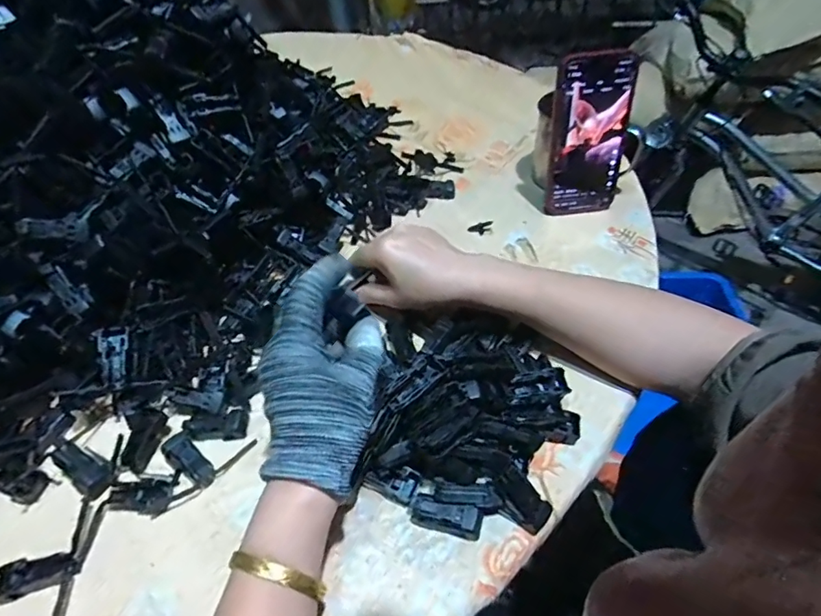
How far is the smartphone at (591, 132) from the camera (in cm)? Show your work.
Edges: (600, 50), (576, 213)
Physical size across the line of sight ≈ 16.8 cm
Size in the image = √((600 − 576)² + (213 − 50)²) = 165 px
Focal length ≈ 490 px
Depth = focal length × physical size / size in the image = 490 × 16.8 / 165 = 49.9 cm
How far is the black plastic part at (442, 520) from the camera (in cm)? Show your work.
Edges: (410, 509), (481, 525)
Physical size across the line of sight ≈ 4.8 cm
Size in the image = √((481 − 410)² + (525 − 509)²) = 73 px
Depth = focal length × physical size / size in the image = 490 × 4.8 / 73 = 32.2 cm
